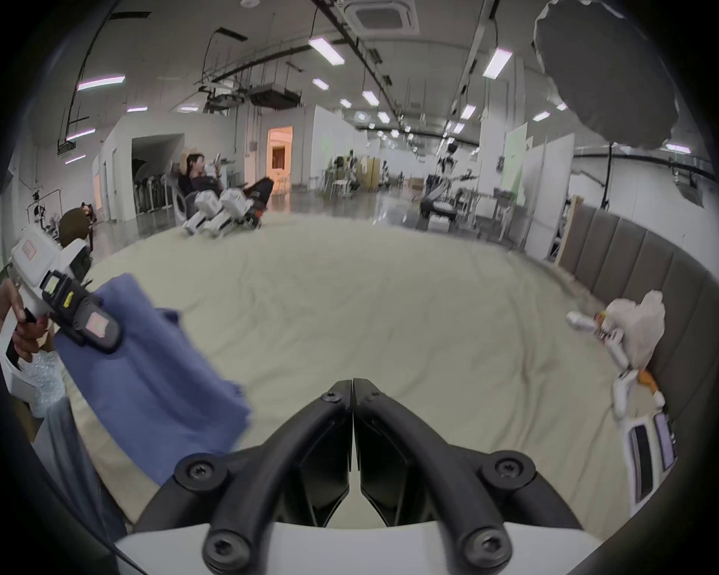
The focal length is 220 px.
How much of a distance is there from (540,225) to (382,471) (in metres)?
3.380

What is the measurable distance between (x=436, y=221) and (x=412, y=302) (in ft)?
10.164

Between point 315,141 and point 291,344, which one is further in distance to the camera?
point 315,141

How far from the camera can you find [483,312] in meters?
0.413

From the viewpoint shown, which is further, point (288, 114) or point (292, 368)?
point (288, 114)

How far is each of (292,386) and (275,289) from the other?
23.6 centimetres

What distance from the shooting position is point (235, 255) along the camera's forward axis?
21.93 inches

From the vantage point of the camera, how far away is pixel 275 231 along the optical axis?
30.21 inches

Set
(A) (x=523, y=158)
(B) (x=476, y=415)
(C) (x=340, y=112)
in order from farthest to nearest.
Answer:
(C) (x=340, y=112)
(A) (x=523, y=158)
(B) (x=476, y=415)

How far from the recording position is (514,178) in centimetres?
266.2

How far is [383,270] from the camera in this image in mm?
540

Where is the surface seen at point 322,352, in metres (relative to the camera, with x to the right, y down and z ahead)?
(-0.051, 0.091, 0.290)

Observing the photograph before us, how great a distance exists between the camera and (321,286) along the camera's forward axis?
17.60 inches

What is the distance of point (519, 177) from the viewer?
2.560 meters

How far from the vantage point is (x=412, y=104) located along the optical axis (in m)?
5.487

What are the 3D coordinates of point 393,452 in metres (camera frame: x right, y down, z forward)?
(0.012, 0.057, 0.061)

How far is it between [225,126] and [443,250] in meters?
8.124

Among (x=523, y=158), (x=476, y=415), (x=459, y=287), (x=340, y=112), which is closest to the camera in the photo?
(x=476, y=415)

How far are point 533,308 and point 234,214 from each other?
3.499 feet

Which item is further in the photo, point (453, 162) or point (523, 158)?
point (453, 162)

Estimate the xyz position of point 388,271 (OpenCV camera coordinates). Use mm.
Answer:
(74, -41, 543)

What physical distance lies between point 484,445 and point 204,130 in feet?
27.055

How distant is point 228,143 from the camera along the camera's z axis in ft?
17.194
